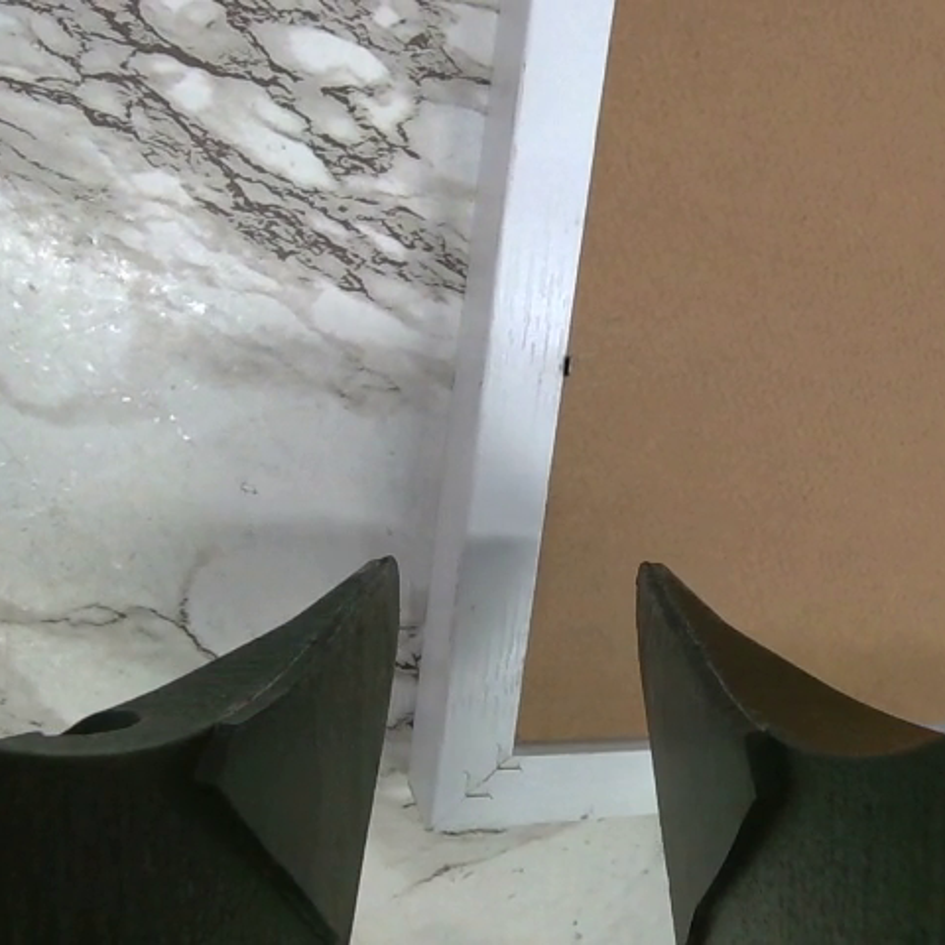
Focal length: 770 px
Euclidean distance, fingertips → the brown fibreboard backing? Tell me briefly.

0.113 meters.

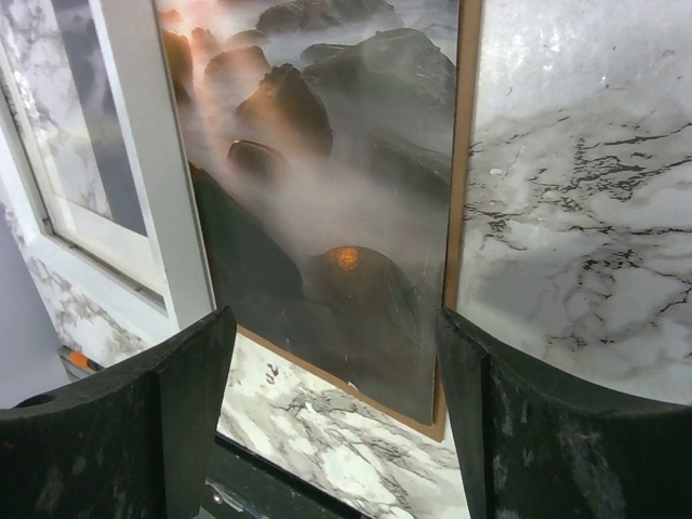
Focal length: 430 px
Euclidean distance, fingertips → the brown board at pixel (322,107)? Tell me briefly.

0.082 meters.

